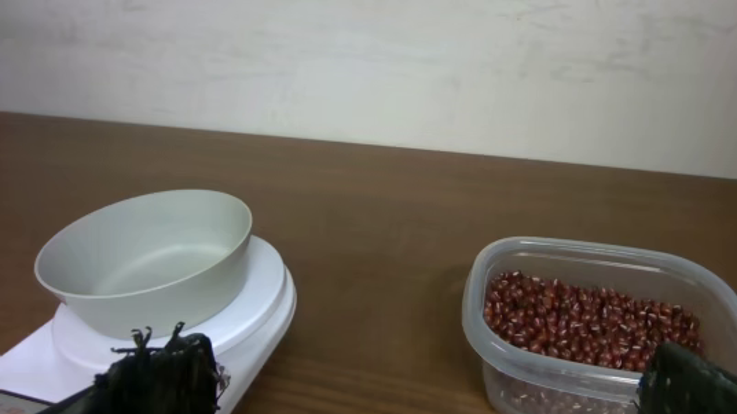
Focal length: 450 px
- After a 7 centimetres push forward along its pointing axis, is the end effector still shy of the scale at pixel [50, 365]? Reply YES or NO.
- YES
- Would you say the bowl at pixel [142, 266] is less than 20 centimetres from the gripper's fingertips? Reply YES or NO.
- NO
- How far left or right of the fingertips is the scale at pixel [50, 365]?
- 23.5 centimetres to the left
- In the wrist camera's image, what's the vertical gap between the scale at pixel [50, 365] and the gripper's pointing direction?
- 13.3 centimetres down
